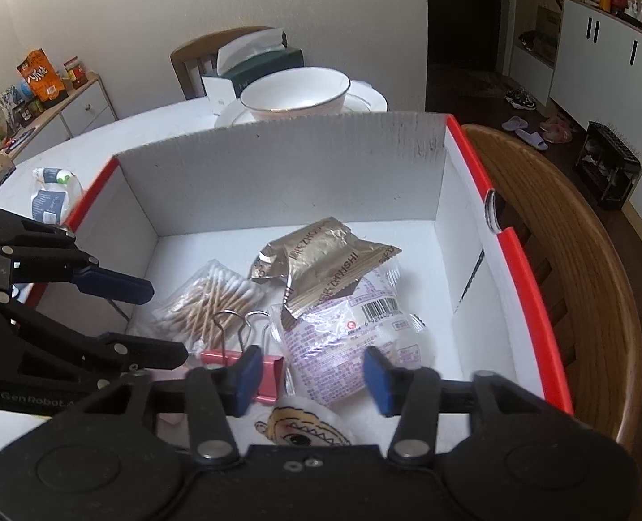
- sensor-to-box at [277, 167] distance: 25.8 cm
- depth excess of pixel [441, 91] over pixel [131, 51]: 114.7 cm
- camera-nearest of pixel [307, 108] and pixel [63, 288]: pixel [63, 288]
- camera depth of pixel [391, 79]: 113.1 cm
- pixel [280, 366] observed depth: 20.3 cm
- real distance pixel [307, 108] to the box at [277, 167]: 7.4 cm
